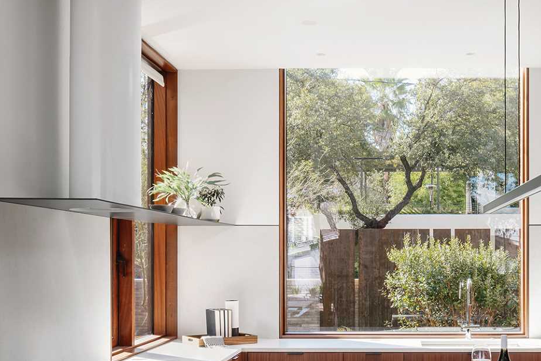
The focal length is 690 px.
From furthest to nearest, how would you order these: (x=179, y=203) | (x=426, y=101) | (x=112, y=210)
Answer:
1. (x=426, y=101)
2. (x=179, y=203)
3. (x=112, y=210)

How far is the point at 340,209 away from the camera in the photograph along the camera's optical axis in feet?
17.5

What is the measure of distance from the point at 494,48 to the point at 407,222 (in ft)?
4.64

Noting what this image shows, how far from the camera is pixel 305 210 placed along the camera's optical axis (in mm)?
5382

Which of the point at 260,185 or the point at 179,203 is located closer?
the point at 179,203

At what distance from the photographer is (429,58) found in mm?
4985

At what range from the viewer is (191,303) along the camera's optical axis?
208 inches

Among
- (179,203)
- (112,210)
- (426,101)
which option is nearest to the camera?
(112,210)

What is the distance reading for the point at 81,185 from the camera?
10.7 feet

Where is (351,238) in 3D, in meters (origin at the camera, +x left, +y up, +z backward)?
(-0.63, -0.45, -5.31)

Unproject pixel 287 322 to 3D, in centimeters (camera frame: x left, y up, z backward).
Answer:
(-14, -109, -527)

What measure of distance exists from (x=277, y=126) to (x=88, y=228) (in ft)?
6.58

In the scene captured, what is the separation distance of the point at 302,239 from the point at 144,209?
227 cm

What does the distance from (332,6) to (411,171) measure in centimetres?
173

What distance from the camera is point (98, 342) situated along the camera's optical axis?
3.81 m

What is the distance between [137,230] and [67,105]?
1.35 m

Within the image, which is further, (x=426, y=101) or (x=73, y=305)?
(x=426, y=101)

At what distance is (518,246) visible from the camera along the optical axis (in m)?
5.16

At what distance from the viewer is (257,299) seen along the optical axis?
523cm

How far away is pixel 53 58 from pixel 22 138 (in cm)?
53

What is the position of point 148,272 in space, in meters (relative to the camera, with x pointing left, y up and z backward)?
(0.87, -0.66, -5.05)

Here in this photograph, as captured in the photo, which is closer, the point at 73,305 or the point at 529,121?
the point at 73,305

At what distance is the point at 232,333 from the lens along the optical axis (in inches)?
194
